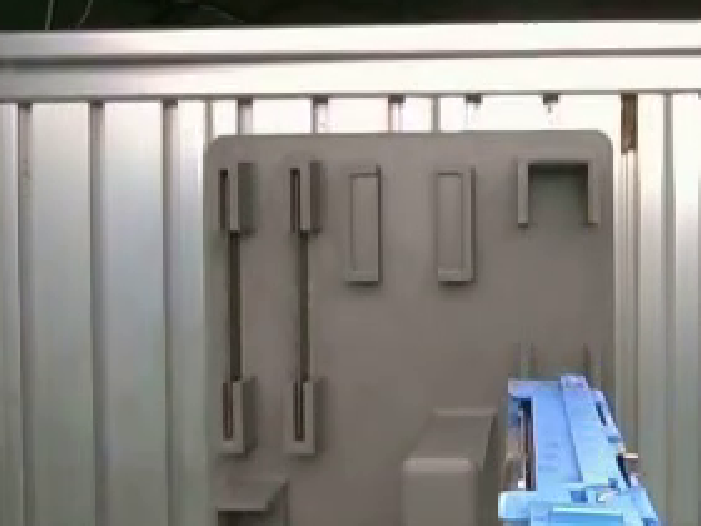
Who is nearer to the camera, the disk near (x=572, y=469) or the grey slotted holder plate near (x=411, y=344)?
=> the disk
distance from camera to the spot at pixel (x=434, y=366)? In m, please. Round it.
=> 0.50 meters
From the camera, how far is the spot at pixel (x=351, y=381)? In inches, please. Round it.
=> 20 inches
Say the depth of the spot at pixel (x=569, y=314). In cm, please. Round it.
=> 49 centimeters
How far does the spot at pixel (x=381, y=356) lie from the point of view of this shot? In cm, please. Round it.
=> 51 centimeters
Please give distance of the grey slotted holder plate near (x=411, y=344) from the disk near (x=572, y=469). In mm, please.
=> 332 millimeters
